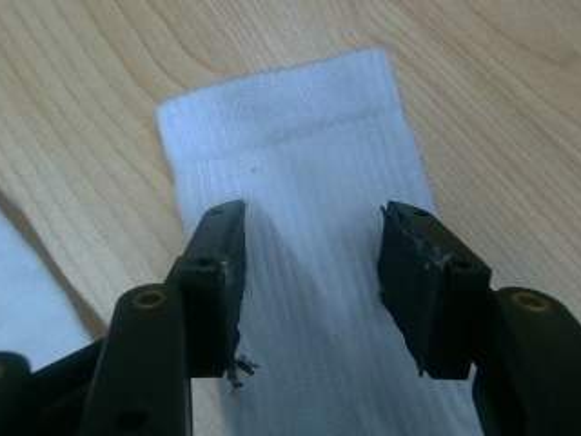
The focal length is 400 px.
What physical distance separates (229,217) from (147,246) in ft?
0.120

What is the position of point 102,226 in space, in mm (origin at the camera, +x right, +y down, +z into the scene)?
(-55, 2, 113)

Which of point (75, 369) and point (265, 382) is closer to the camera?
point (75, 369)

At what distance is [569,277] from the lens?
11.4cm

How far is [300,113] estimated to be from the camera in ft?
0.400

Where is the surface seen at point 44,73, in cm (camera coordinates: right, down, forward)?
(-7.9, -4.7, 12.3)

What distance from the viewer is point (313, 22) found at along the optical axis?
0.426ft

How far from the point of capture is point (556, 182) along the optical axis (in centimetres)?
12.0

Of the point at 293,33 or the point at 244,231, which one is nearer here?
the point at 244,231

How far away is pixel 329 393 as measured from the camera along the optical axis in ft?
0.347

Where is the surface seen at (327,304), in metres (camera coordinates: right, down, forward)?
(0.010, 0.024, 0.111)

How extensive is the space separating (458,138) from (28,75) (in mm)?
138

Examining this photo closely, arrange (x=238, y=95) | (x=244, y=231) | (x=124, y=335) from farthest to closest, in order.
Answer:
(x=238, y=95)
(x=244, y=231)
(x=124, y=335)

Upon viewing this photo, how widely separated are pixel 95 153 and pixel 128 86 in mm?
24

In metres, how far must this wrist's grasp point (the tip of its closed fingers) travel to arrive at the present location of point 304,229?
0.004

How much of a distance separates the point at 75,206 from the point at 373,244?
0.088m

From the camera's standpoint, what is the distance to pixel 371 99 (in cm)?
12.4

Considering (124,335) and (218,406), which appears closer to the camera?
(124,335)

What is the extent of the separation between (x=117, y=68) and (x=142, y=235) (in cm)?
5.6

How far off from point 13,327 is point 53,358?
0.046ft

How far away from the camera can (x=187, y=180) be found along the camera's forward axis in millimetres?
116

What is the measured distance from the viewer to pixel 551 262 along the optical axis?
0.115 metres

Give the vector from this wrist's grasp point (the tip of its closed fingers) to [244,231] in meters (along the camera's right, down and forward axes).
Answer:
(-0.016, -0.003, -0.011)

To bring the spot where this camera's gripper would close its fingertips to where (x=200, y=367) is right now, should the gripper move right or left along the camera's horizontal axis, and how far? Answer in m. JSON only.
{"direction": "left", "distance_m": 0.021}

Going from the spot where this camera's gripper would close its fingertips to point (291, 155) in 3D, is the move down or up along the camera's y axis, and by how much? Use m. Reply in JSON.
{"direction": "up", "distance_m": 0.025}

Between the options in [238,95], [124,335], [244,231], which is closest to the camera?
[124,335]

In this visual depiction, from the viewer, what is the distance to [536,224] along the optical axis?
0.117 metres
